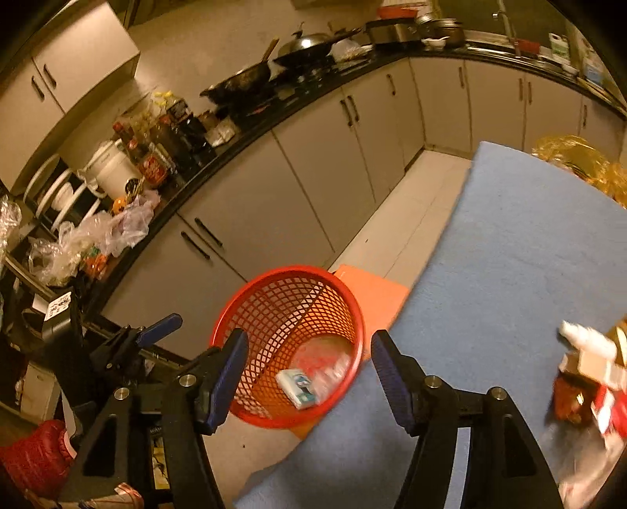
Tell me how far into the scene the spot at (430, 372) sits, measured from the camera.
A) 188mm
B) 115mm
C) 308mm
A
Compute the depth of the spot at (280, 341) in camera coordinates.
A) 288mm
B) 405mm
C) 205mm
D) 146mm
B
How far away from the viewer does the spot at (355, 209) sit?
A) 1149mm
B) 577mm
A
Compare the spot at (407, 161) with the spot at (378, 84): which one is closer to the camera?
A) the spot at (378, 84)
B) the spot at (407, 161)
A
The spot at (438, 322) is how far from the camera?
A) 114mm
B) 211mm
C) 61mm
B
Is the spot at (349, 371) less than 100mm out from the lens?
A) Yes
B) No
B
